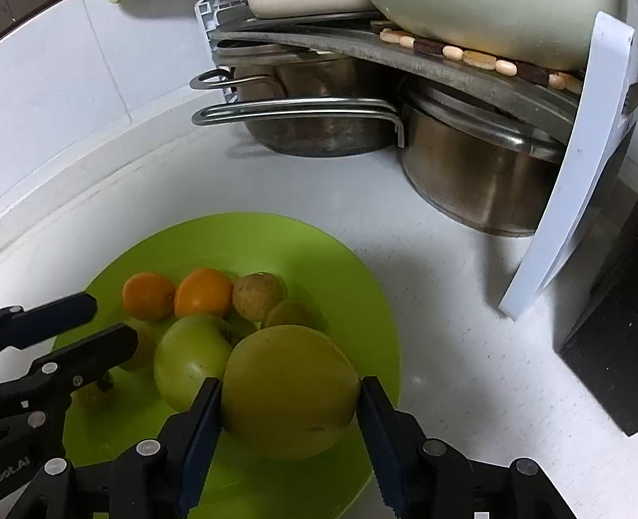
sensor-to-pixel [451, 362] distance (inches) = 6
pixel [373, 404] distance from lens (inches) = 4
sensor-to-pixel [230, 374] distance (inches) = 4
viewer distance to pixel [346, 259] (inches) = 7
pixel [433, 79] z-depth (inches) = 5
